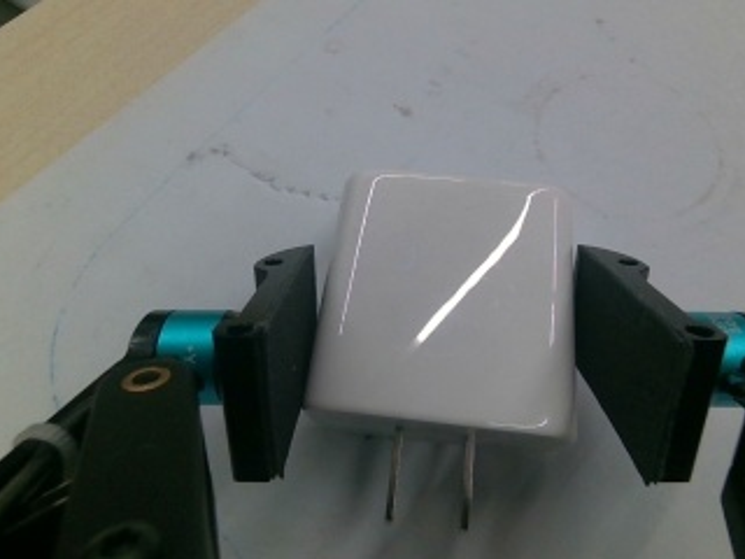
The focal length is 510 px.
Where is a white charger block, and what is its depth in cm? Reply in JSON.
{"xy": [443, 359], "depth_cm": 8.1}
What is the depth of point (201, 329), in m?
0.076
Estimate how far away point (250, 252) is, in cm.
12.4
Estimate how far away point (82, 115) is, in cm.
15.8
